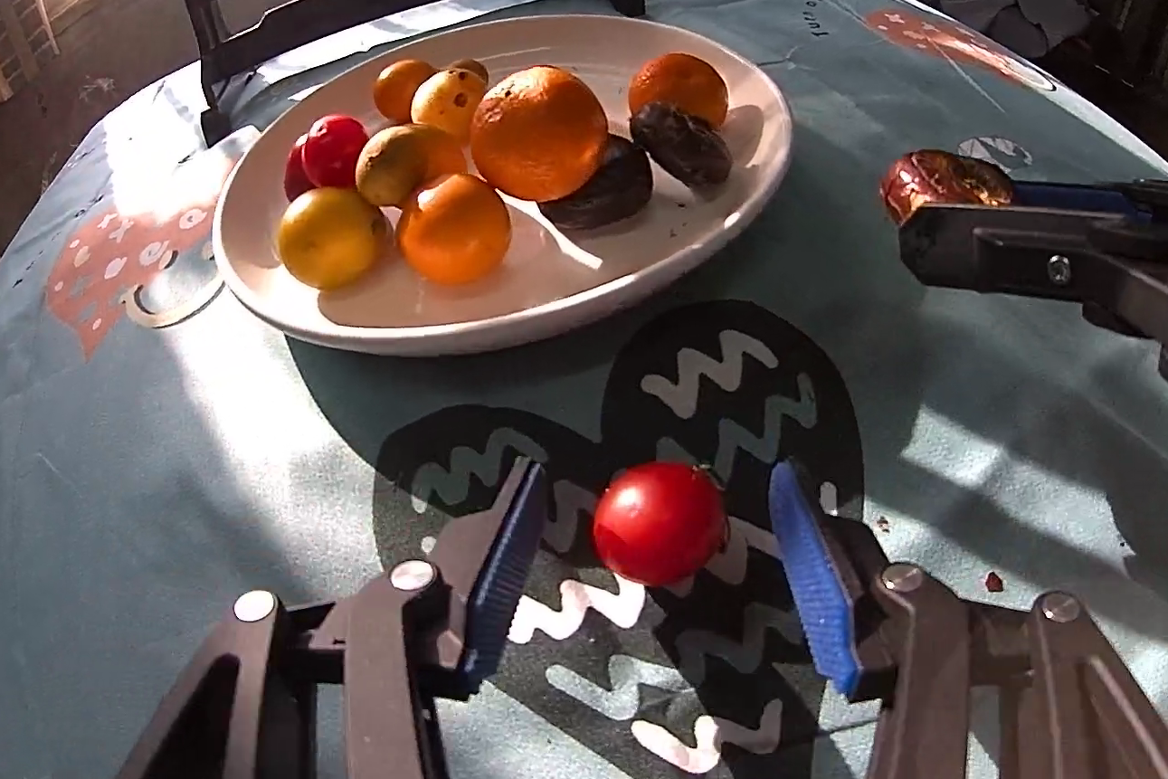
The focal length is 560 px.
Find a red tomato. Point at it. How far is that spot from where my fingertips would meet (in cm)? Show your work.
Where the fingertips would meet: pixel (655, 473), depth: about 13.1 cm
Red tomato: pixel (661, 524), depth: about 10.9 cm
Ahead = object depth - fingertip depth = 10.9 - 13.1 = -2.2 cm
Right of the fingertips: about 0.1 cm
Down from the fingertips: about 0.5 cm
Distance = sqrt(ahead^2 + right^2 + down^2) = sqrt((-2.2)^2 + 0.1^2 + 0.5^2) = 2.3 cm
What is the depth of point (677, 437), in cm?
15.9
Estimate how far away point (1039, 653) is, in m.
0.05
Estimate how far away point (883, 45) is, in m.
0.34
